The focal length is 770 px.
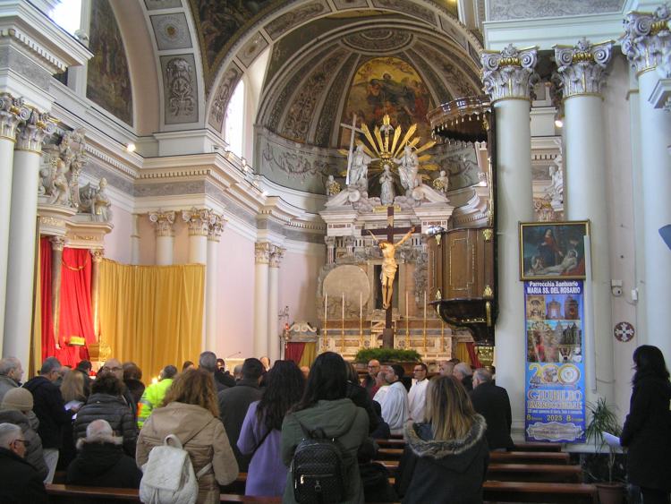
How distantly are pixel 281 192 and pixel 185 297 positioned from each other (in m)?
7.10

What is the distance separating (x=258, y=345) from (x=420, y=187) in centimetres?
679

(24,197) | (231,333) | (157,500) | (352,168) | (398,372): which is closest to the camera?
(157,500)

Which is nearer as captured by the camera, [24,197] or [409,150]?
[24,197]

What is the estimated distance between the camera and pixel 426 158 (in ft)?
79.2

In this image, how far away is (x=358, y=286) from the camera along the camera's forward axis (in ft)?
75.2

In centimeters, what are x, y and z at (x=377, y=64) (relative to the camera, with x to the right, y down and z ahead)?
(134, -594, 2428)

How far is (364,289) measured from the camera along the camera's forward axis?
22797 millimetres

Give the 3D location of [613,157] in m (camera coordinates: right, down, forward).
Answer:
(3.37, -1.15, 9.31)

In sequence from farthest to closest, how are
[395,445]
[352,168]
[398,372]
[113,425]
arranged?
[352,168] > [398,372] > [395,445] > [113,425]

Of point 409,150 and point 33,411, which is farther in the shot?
point 409,150

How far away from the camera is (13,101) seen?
10.9 m

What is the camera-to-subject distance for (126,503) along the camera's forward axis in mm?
4742

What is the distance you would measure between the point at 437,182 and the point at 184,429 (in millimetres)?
19827

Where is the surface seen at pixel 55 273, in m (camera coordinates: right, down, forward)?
(-4.84, 0.37, 13.23)

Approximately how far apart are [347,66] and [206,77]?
23.0 feet

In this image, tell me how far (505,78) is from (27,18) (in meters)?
6.57

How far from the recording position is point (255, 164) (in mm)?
22641

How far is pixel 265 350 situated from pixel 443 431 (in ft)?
60.2

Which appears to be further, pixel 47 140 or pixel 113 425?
pixel 47 140

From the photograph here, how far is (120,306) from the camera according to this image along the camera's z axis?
16797mm

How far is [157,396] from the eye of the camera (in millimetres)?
7164

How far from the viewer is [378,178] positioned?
24.8 meters
